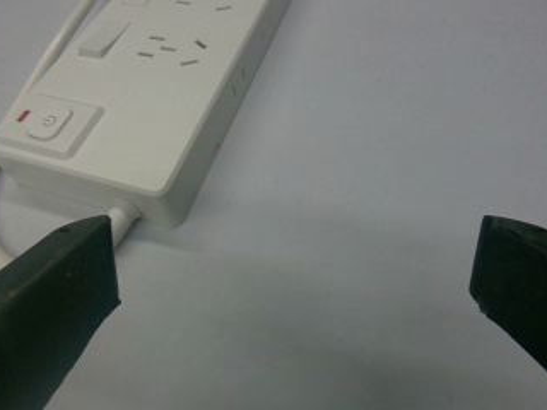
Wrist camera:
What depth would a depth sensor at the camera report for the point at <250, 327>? Approx. 13.3 centimeters.
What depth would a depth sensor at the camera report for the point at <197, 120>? Approx. 15.3 centimeters.
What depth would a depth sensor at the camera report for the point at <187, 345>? Approx. 13.0 centimeters.
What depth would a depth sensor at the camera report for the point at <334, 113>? Approx. 18.6 centimeters.
